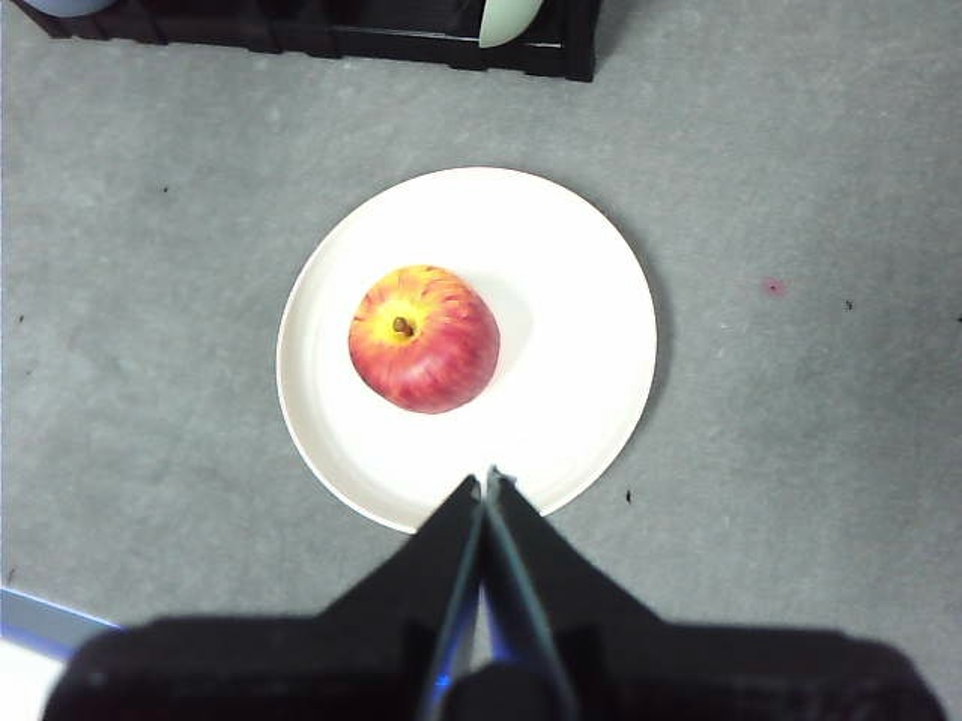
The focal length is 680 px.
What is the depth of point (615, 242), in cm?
35.6
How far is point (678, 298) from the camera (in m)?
0.367
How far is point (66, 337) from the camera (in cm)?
42.7
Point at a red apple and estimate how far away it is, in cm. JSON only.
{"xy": [424, 338], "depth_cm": 31.2}
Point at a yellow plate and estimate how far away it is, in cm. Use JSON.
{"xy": [571, 316], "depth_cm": 37.2}
